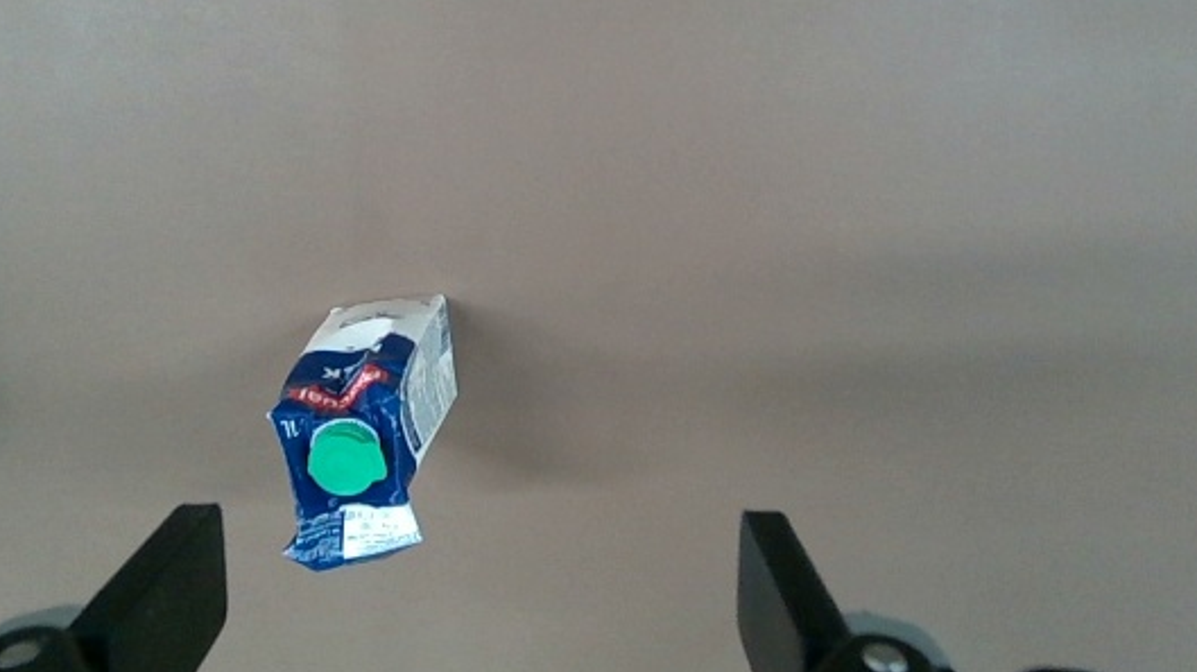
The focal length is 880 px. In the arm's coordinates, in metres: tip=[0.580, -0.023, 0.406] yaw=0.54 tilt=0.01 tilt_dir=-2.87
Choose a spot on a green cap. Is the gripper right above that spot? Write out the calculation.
Green cap: pixel (345, 464)
Going straight down, the gripper lands at: (530, 234)
Gap right in the picture ≈ -0.079 m
Gap up in the picture ≈ -0.076 m
Picture right, in the arm's axes = (cos(yaw), sin(yaw)) = (cos(0.54), sin(0.54)) = (0.858, 0.514)
Picture up, in the arm's axes = (-sin(yaw), cos(yaw)) = (-0.514, 0.858)
Move = gap right × picture right + gap up × picture up = -0.079 × (0.858, 0.514) + (-0.076) × (-0.514, 0.858) = (-0.029, -0.106) m
New position = tip + move = (0.580, -0.023) + (-0.029, -0.106) = (0.551, -0.129) m
Distance to move = √((-0.029)² + (-0.106)²) = 0.110 m
Lined up (within 0.02 m)? 0.110 ≥ 0.02, so no
